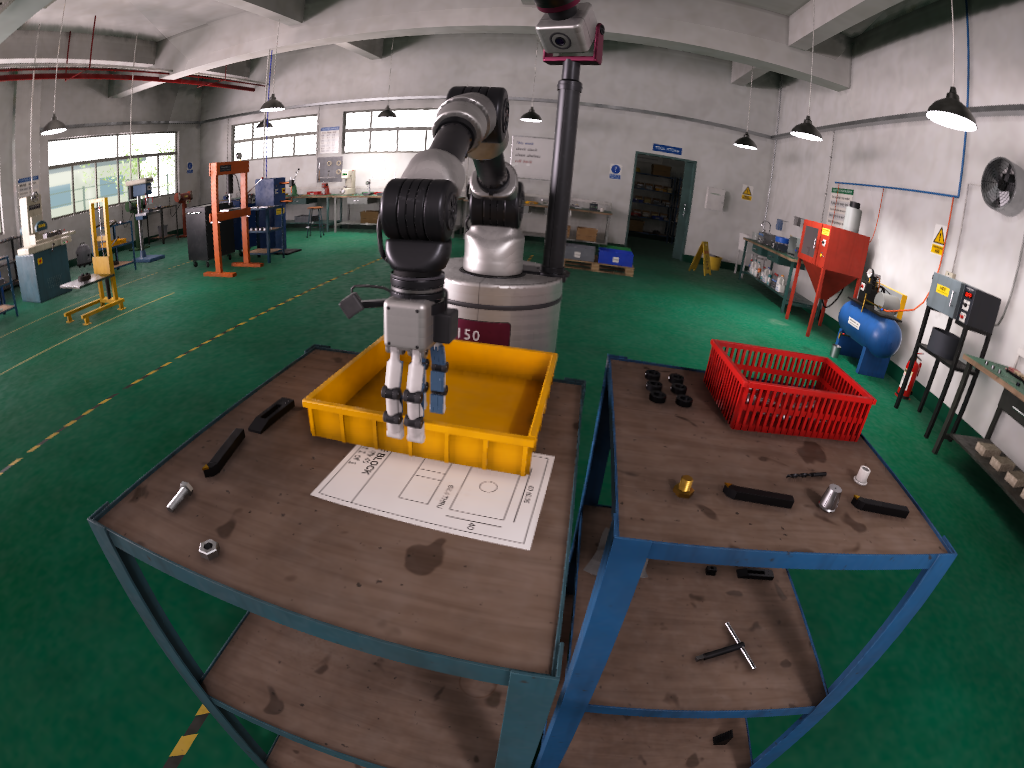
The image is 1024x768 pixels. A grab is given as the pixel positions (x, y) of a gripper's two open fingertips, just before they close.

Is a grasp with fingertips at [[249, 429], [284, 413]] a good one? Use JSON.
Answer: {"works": false, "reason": "too_narrow"}

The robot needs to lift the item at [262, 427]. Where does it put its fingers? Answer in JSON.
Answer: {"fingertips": [[251, 417], [283, 425]]}

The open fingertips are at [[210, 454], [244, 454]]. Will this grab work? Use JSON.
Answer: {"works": true}

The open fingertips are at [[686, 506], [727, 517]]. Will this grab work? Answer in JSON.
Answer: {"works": false, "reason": "misses"}

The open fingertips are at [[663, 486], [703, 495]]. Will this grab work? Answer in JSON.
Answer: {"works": true}

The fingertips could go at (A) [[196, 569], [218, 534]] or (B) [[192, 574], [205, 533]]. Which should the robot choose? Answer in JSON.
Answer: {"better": "A", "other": "slips"}

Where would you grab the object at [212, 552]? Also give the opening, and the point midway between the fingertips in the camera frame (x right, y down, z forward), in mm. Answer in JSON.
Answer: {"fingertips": [[193, 558], [229, 545]], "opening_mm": 48, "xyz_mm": [-352, 197, 462]}

